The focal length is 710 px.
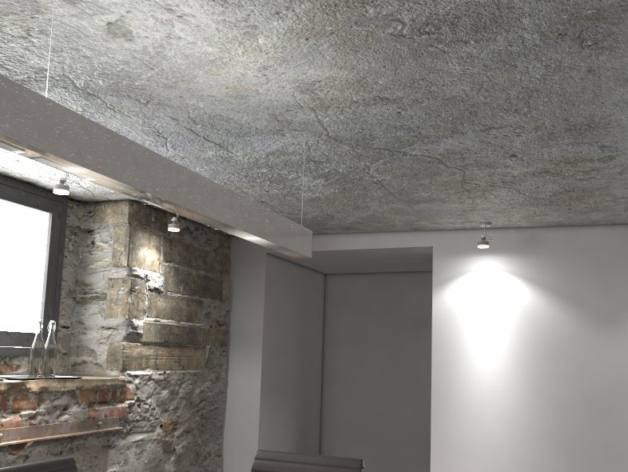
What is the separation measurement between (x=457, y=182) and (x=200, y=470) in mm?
2815

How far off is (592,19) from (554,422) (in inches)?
129

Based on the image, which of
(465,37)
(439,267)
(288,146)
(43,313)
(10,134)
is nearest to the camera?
(10,134)

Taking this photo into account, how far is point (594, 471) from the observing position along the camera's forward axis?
4420 millimetres

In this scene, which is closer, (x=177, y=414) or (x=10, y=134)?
(x=10, y=134)

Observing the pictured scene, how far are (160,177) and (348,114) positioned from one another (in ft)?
3.51

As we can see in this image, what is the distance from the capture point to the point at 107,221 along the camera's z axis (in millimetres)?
4371

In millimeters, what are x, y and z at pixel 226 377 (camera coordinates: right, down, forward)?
(-674, 1086, 5413)

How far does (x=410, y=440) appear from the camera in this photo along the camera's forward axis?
244 inches

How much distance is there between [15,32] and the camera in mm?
2105

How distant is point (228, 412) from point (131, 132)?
9.64 feet

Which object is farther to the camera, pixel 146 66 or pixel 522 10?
pixel 146 66

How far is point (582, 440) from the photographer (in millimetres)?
4475

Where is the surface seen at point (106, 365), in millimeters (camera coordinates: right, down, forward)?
(-1243, 773, 4210)

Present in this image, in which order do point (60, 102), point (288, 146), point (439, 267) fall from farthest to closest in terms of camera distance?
point (439, 267)
point (288, 146)
point (60, 102)

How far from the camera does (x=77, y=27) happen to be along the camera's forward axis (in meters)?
2.06

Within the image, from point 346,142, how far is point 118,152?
5.03ft

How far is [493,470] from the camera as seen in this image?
15.2 feet

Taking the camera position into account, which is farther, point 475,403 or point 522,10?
point 475,403

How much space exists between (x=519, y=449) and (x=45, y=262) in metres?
3.20

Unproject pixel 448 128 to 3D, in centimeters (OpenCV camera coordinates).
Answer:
(54, -43, 284)

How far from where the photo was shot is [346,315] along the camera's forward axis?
6.59m

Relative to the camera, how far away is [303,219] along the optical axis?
482cm
